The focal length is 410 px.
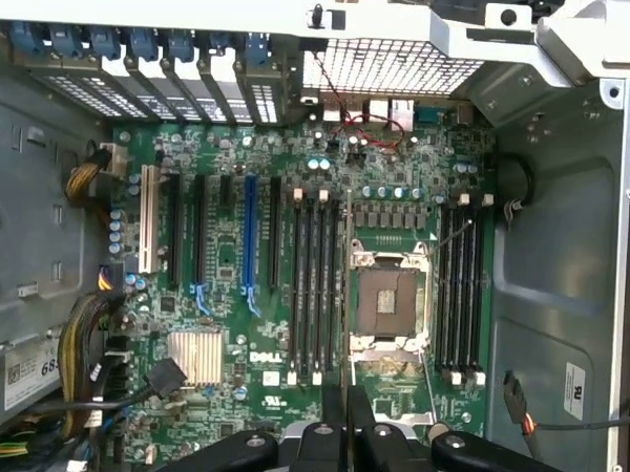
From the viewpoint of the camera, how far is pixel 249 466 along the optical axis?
0.092 meters

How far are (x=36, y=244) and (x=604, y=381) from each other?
33.9 cm

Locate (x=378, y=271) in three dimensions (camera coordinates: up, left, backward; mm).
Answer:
(-30, -54, -351)

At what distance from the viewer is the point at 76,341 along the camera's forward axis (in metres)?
0.258

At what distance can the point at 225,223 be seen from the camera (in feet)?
1.140

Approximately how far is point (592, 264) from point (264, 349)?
0.246 meters

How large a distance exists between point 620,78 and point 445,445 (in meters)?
0.208

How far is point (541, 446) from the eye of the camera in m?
0.268

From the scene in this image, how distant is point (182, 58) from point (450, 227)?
246 mm

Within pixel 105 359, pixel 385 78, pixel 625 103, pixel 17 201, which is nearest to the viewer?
pixel 625 103

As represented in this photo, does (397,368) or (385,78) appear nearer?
(385,78)

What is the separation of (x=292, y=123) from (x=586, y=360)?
0.269 m

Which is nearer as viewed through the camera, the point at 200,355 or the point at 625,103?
the point at 625,103

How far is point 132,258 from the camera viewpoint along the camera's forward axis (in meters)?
0.341

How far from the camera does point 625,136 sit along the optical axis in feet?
0.674

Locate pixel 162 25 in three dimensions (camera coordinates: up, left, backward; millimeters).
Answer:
(99, 72, -194)

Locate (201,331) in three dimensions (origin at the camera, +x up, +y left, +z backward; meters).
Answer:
(-0.081, 0.095, -0.344)

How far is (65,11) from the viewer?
0.627 ft

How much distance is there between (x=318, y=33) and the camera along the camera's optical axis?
19.8cm

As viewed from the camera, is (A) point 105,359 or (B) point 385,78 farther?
(A) point 105,359

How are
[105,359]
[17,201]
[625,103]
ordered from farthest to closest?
1. [105,359]
2. [17,201]
3. [625,103]

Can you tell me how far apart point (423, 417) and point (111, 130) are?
0.339 metres

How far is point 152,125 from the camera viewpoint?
1.129 feet
